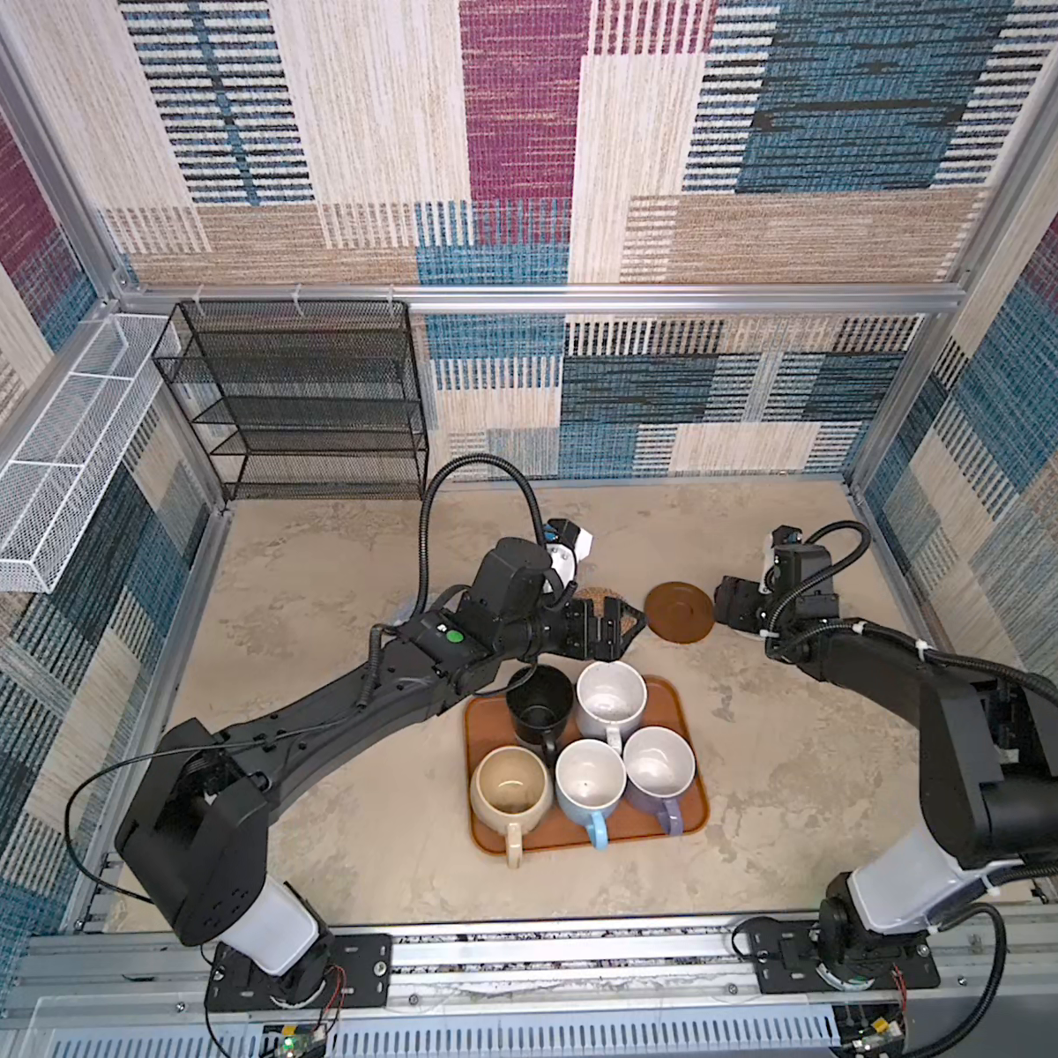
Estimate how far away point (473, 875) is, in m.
0.822
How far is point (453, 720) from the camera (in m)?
0.942
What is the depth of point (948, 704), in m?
0.489
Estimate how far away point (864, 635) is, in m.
0.661
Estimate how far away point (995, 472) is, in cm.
91.8
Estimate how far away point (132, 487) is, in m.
0.998
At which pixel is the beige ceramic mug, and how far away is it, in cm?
(512, 786), 86.6 cm
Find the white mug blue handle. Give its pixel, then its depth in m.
(591, 773), 0.833 m
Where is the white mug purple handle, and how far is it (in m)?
(659, 763), 0.866 m
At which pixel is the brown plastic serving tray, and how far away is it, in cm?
(554, 767), 78.8 cm
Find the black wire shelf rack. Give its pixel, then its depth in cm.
(288, 400), 111.5 cm
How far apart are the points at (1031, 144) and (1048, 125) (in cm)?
2.3
